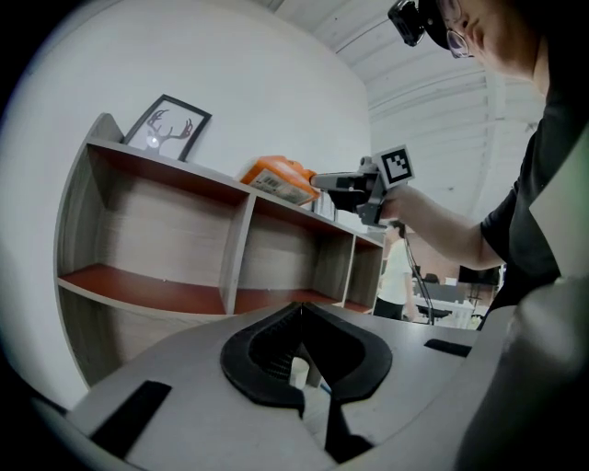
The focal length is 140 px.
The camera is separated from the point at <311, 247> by 0.475m.
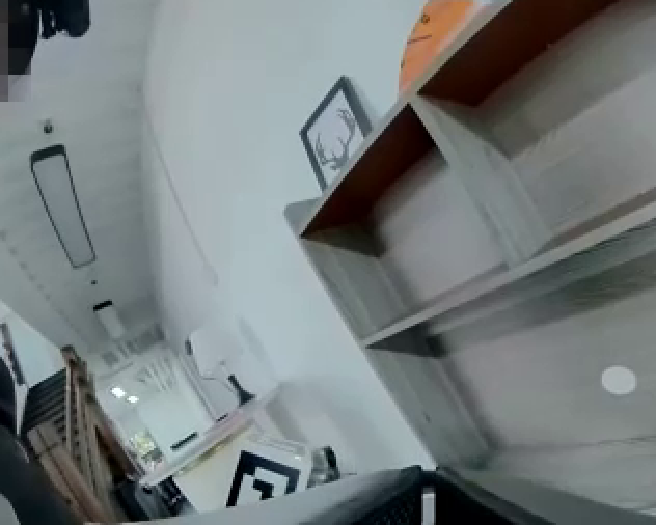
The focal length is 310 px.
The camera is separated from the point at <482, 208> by 0.275m.
